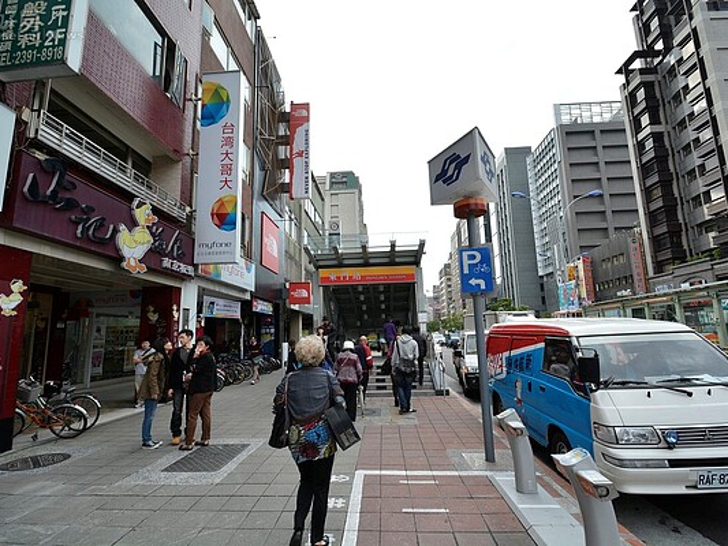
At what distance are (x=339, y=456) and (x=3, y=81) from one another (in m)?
8.25

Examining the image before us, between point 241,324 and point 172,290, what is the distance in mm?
7692

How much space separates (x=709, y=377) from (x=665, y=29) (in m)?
48.8

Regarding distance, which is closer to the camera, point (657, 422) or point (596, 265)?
point (657, 422)

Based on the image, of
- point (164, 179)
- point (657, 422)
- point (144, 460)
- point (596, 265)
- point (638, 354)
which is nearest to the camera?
point (657, 422)

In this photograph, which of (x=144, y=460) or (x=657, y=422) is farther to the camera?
(x=144, y=460)

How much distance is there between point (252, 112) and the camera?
19.0 m

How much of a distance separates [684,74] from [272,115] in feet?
124

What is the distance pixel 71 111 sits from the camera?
9.22 metres

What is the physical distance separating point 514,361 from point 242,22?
2028 cm

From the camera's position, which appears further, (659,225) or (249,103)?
(659,225)

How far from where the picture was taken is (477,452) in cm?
583

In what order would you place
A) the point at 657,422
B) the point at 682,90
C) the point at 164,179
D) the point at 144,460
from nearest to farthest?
the point at 657,422, the point at 144,460, the point at 164,179, the point at 682,90

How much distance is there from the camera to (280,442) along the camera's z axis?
10.5 feet

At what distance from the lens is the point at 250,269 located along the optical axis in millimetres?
16503

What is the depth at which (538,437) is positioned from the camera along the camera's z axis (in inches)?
213

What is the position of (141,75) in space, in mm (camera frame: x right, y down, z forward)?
(-5829, -5177, 10203)

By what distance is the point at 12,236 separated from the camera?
21.3 feet

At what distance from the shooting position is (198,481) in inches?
195

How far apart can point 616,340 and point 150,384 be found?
7168 millimetres

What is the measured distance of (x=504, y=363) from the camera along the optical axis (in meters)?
7.08

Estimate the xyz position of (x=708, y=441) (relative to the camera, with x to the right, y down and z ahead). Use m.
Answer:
(3.19, 1.56, 3.44)

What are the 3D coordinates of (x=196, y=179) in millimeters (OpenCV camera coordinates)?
(-5607, -3129, 12955)
